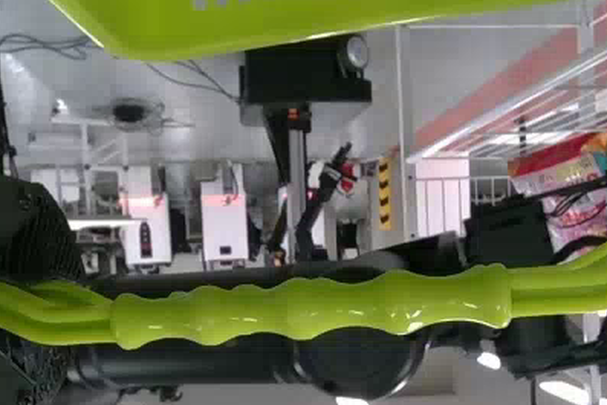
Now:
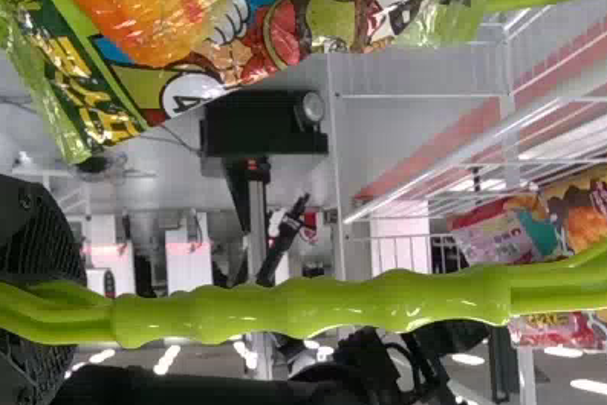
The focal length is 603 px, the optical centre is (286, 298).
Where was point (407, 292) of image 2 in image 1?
moved
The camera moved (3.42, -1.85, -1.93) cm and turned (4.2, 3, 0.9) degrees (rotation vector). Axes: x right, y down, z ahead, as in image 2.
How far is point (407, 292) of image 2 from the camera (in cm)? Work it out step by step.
In image 1: it moved, so can't triangulate
Estimated depth ≈ 14.5 cm
